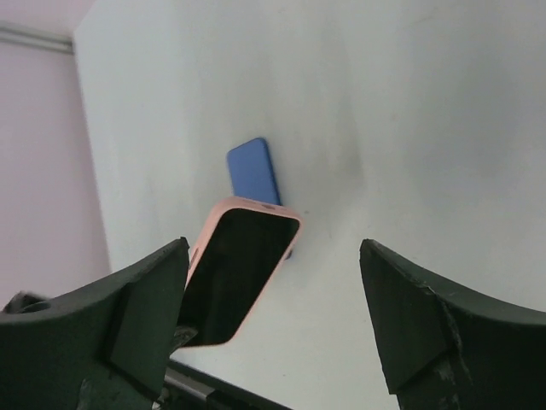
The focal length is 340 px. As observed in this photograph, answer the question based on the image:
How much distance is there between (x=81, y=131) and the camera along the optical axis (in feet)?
2.527

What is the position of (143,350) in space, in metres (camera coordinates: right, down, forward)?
(-0.040, 0.043, 0.100)

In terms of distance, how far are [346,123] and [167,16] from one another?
1.137 ft

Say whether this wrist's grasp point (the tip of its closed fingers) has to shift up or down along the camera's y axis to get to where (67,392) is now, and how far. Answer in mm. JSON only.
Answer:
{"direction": "down", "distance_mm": 22}

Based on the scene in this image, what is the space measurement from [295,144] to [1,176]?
2.094 ft

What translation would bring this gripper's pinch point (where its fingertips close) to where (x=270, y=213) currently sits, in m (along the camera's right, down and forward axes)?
(-0.004, -0.013, 0.085)

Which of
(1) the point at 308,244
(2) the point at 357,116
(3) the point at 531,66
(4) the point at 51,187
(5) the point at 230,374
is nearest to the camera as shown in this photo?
(3) the point at 531,66

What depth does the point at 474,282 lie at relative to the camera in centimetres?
26.6

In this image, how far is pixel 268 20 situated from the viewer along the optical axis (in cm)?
36.6

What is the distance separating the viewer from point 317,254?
0.365m

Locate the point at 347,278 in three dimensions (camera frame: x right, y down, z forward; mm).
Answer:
(73, 73, 344)

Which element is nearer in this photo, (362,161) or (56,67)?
(362,161)

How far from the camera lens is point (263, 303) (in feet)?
1.416

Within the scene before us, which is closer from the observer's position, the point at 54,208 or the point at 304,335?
the point at 304,335

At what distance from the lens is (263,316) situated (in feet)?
1.427

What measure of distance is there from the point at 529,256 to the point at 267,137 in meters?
0.272

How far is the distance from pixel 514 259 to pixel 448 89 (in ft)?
0.455

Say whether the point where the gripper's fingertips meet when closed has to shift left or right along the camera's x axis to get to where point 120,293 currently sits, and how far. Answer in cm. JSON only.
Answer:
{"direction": "left", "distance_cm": 4.0}

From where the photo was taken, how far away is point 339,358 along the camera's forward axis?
0.364m

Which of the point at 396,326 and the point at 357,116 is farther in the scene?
the point at 357,116

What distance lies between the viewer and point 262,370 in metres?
0.450

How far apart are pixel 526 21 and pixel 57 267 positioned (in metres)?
0.847

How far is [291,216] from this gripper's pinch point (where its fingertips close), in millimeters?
98

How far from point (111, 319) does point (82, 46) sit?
81.8 centimetres

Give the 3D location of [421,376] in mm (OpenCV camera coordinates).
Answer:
(37, 43, 85)

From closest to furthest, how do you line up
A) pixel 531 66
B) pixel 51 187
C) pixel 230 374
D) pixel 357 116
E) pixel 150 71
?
pixel 531 66 → pixel 357 116 → pixel 230 374 → pixel 150 71 → pixel 51 187

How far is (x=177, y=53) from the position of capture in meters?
0.482
